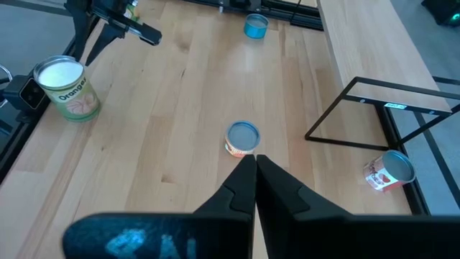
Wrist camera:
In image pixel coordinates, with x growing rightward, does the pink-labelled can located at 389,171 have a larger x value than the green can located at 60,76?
Yes.
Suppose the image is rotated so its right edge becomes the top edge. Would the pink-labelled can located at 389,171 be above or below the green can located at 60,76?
Above.
